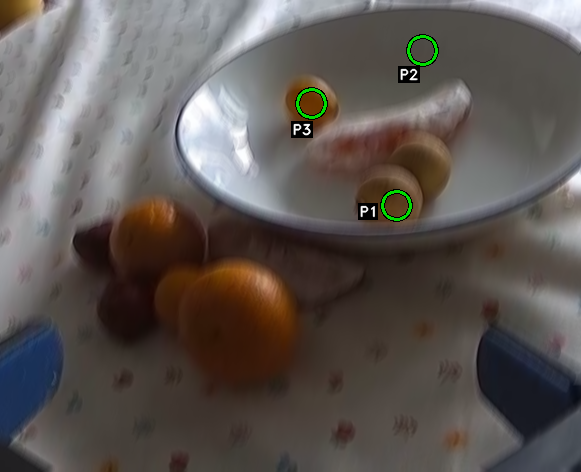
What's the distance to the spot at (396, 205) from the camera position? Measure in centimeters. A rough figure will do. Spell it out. Twenty-six centimetres.
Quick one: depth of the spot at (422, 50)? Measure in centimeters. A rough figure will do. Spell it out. Thirty-six centimetres.
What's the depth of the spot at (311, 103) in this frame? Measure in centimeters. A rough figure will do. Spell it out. Thirty-four centimetres.
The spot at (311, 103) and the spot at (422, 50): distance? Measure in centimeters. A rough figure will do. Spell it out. Eight centimetres.
